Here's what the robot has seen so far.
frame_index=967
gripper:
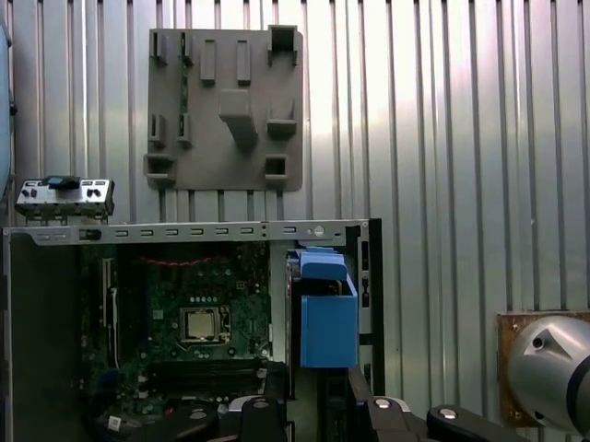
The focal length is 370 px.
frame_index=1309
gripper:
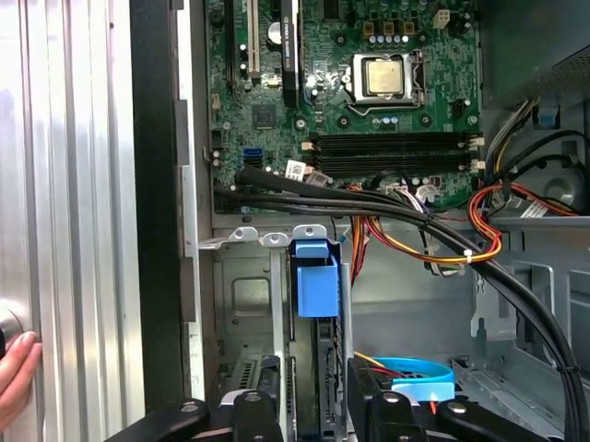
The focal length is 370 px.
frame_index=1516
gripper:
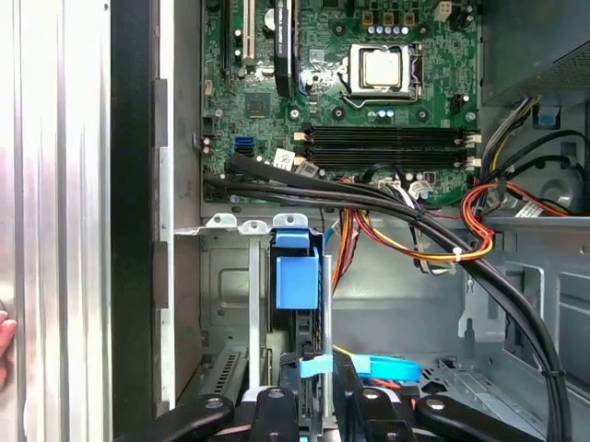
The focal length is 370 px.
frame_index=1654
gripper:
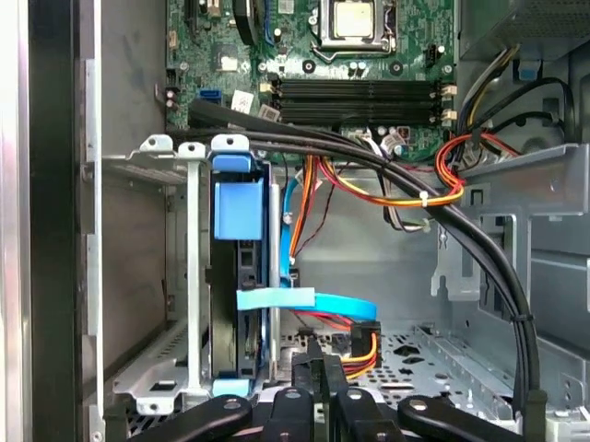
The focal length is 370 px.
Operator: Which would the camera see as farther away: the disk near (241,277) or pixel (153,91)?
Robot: pixel (153,91)
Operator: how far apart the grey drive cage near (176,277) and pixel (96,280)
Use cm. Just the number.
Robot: 16.4
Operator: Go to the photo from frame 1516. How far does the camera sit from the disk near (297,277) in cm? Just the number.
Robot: 18.2
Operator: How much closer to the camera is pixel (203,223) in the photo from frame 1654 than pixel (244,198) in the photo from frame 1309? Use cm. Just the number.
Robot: 9.9
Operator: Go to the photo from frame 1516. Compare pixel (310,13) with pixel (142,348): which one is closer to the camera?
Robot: pixel (142,348)
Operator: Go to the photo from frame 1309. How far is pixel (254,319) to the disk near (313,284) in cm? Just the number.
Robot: 16.9
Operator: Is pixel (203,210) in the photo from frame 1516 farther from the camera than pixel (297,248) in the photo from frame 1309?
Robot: Yep.
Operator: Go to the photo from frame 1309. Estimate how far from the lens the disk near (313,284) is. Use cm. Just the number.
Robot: 18.8
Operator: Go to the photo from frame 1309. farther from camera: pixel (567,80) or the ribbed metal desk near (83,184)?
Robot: ribbed metal desk near (83,184)
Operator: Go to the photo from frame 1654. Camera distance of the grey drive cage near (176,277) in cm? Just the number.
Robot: 32.1
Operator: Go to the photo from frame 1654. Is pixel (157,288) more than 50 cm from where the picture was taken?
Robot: Nope.
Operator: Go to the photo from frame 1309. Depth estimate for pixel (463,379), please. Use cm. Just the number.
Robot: 31.2
